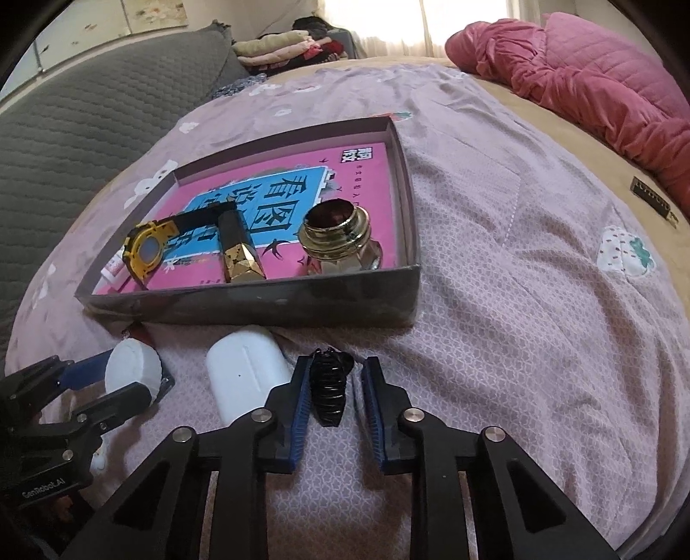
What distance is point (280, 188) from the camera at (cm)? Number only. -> 22.6
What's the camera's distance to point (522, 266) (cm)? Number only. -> 13.9
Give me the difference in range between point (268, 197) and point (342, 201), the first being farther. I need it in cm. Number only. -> 9.0
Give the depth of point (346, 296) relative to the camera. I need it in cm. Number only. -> 11.5
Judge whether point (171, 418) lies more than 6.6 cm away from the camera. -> Yes
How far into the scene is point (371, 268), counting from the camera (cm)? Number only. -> 13.6
